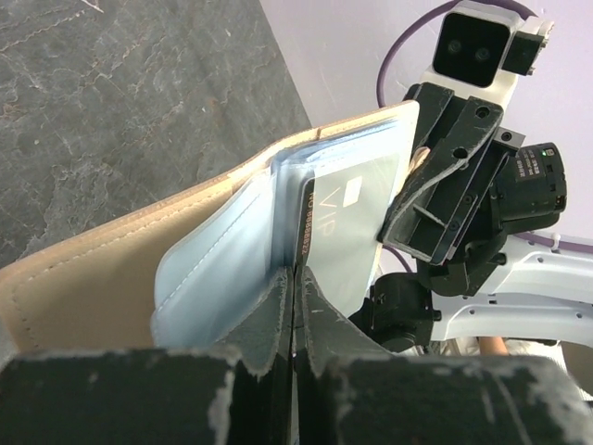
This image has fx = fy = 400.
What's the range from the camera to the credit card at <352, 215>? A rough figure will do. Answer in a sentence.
The image puts the credit card at <352, 215> at a depth of 16 centimeters.
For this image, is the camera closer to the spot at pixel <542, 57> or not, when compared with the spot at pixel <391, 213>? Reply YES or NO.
NO
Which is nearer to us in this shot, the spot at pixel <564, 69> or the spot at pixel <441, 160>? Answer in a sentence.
Of the two, the spot at pixel <564, 69> and the spot at pixel <441, 160>, the one nearest the camera is the spot at pixel <441, 160>.
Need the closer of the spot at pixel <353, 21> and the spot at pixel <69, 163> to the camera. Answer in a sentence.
The spot at pixel <353, 21> and the spot at pixel <69, 163> differ in depth, and the closer of them is the spot at pixel <69, 163>.
